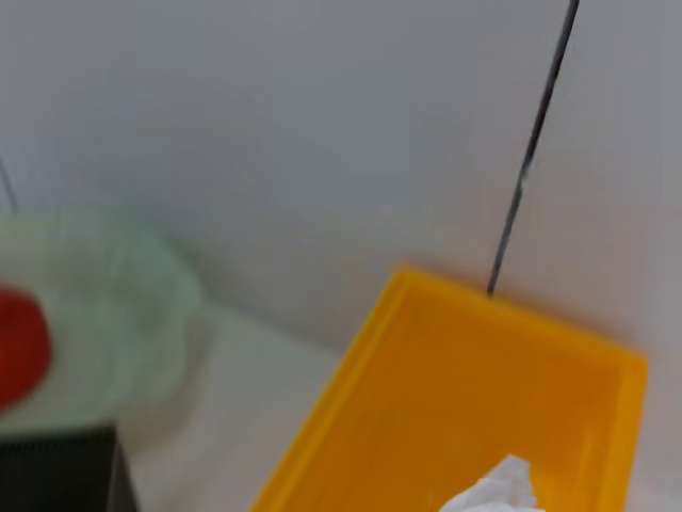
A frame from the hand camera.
1. Can you tell how far the surface at x=296, y=241 is from the camera? (Unit: centimetres)
42.6 centimetres
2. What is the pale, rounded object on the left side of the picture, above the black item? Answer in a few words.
A pale green plate or bowl
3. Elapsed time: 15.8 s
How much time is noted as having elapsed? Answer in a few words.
15.8 s
4. Looking at this photo, would you say the surface at x=398, y=356 is nearer to the camera than the surface at x=128, y=335? (Y/N)
Y
5. farther from camera: the surface at x=413, y=154 or the surface at x=94, y=158?
The surface at x=94, y=158
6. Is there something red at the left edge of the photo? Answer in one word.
Yes
7. I need to know which is nearer the camera, the point at pixel x=448, y=405 or the surface at x=518, y=40.
The surface at x=518, y=40
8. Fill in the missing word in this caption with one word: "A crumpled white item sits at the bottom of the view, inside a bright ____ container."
Orange
